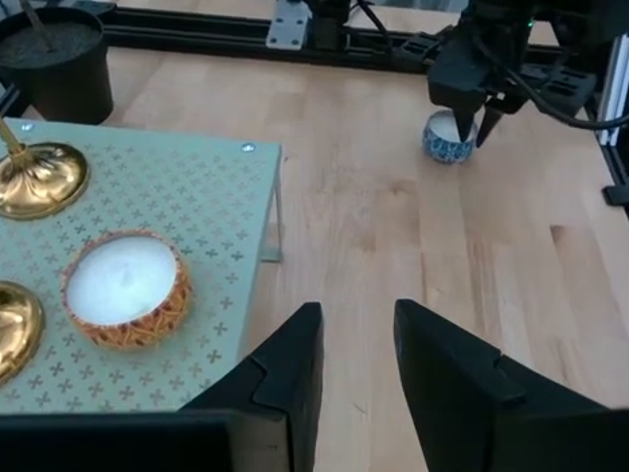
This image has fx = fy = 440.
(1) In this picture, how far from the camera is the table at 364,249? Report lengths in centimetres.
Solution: 44 cm
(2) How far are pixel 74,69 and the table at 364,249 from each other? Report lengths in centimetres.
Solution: 36 cm
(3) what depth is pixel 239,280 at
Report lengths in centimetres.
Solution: 26 cm
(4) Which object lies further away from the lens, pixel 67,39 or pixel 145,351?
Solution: pixel 67,39
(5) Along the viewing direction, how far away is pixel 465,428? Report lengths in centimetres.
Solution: 7 cm
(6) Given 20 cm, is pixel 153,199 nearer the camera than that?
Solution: no
